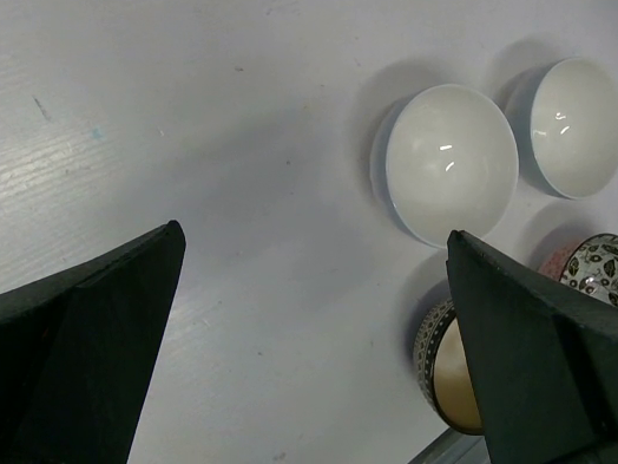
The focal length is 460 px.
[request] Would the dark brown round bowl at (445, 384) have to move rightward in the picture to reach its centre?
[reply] no
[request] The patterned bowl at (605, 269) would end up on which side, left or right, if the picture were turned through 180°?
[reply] left
